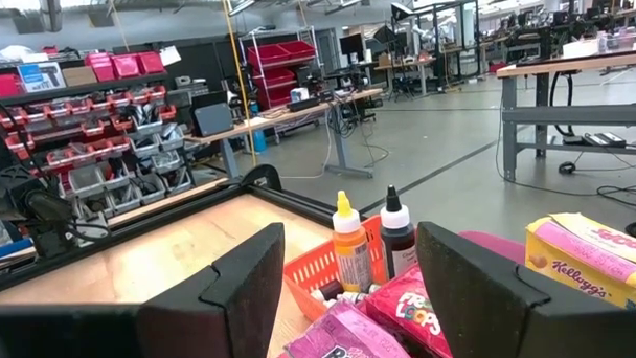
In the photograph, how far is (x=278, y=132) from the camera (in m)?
5.469

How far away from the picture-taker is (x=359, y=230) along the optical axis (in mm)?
342

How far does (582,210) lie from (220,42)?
465.2 cm

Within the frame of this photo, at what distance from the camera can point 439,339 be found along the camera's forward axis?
148 millimetres

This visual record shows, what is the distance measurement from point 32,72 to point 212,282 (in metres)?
2.295

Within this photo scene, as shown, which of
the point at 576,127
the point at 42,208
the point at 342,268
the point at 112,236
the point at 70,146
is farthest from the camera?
the point at 576,127

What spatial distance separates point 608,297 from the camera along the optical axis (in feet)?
0.575

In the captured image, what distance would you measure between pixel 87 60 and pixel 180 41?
2987 millimetres

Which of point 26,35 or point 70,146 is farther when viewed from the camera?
point 26,35

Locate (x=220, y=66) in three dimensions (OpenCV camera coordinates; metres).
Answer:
(-1.418, -1.629, 4.877)

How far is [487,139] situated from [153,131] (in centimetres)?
317.8

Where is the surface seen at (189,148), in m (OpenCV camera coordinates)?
(-0.874, -0.210, 2.297)

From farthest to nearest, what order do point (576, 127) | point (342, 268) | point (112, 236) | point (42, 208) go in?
point (576, 127) > point (112, 236) > point (42, 208) > point (342, 268)

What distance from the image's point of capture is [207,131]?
7.346ft

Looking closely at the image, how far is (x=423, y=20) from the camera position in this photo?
5552 mm

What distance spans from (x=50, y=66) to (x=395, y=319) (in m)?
2.279

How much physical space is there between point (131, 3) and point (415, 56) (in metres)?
4.322

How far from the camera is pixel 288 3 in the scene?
5377 mm

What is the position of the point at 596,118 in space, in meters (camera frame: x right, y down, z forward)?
(1.695, -0.366, 2.043)

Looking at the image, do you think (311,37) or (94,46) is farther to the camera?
(311,37)

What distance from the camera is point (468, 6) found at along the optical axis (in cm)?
530.1

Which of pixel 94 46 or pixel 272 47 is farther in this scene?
pixel 272 47

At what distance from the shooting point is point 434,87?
20.154 ft
